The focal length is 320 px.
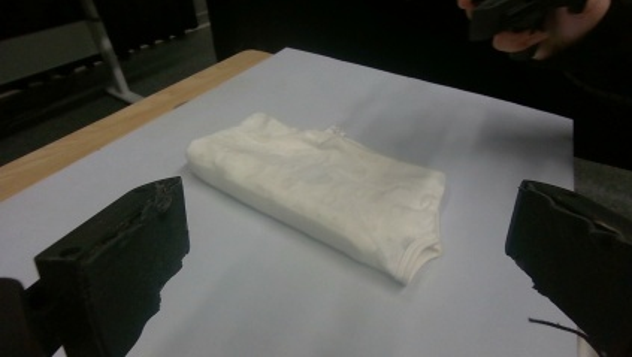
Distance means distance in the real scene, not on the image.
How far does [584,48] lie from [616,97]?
0.076 m

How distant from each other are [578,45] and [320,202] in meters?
0.289

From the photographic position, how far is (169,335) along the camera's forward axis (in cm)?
22.8

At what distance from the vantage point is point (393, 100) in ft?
1.623

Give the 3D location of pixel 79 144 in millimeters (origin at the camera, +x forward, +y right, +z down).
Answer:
(429, -316, -46)

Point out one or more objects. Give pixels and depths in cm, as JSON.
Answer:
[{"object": "cloth", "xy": [321, 184], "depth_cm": 31.5}]

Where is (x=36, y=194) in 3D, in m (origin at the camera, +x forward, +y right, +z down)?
(0.328, -0.286, 0.017)

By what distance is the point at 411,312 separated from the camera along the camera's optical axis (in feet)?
0.805

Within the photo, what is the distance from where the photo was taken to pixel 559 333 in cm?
23.7

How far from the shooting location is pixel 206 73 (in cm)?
59.0

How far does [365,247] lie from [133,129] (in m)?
0.379

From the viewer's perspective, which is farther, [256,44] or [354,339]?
[256,44]

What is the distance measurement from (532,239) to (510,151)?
14.92 inches

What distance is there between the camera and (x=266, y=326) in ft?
0.770

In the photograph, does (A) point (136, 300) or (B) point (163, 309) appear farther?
(B) point (163, 309)

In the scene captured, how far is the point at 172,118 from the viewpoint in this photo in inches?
17.39

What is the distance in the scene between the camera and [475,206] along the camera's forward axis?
0.331 metres

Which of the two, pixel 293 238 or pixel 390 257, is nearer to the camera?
pixel 390 257
